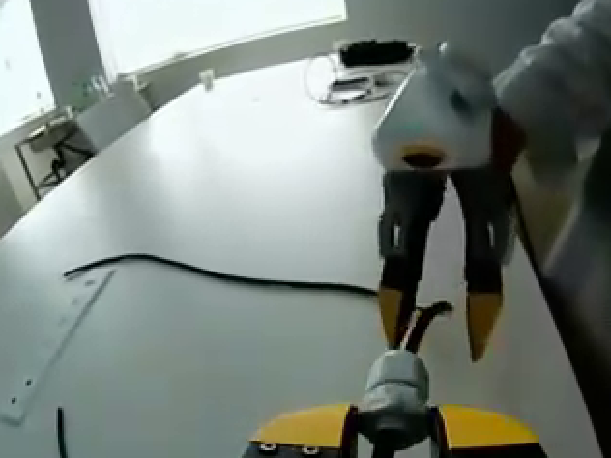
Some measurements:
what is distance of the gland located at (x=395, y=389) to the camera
0.119 m
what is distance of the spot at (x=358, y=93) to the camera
1.115 m
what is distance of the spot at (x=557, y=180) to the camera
0.303 m
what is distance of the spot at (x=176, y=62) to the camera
2.480 m
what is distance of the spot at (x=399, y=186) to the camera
0.286 m
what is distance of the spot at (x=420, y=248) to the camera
0.283 m
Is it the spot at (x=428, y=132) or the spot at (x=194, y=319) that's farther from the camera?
The spot at (x=194, y=319)
